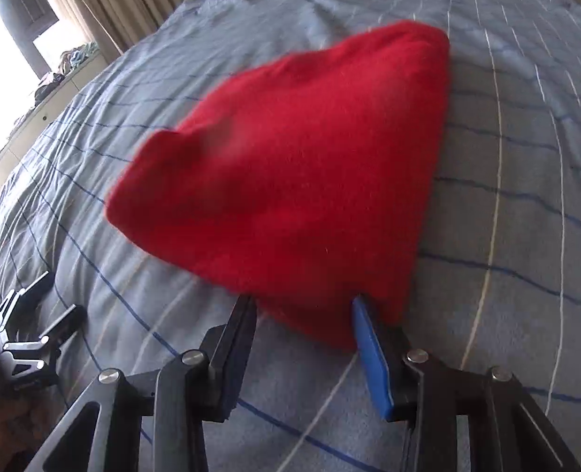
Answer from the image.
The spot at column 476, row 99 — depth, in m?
Roughly 0.173 meters
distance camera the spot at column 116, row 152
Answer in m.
Roughly 0.300 meters
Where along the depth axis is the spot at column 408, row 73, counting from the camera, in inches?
Roughly 6.4 inches
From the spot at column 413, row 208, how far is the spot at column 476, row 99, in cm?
Roughly 13.8 centimeters
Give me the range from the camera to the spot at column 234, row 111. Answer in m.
Roughly 0.183 meters
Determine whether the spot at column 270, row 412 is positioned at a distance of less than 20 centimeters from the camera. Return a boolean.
True
